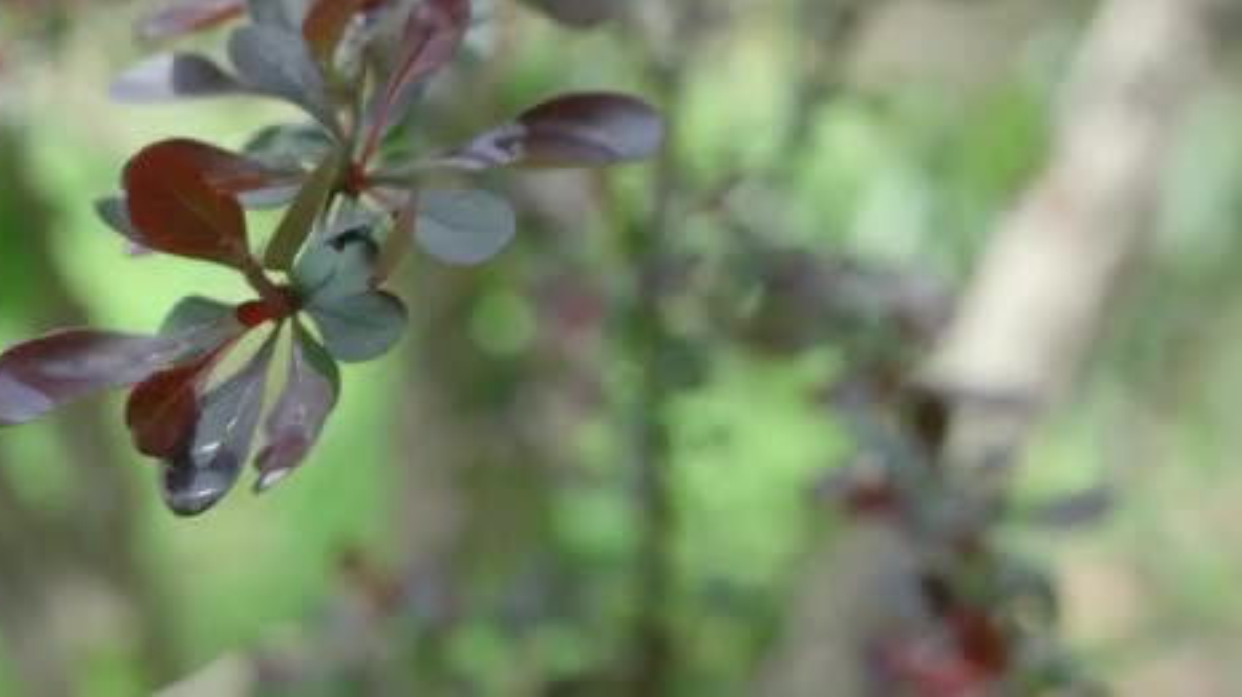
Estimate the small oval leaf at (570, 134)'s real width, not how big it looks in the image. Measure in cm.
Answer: 0.7
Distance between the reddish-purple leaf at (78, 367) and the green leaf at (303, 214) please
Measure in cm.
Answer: 2.3
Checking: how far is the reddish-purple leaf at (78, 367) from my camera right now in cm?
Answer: 22.3
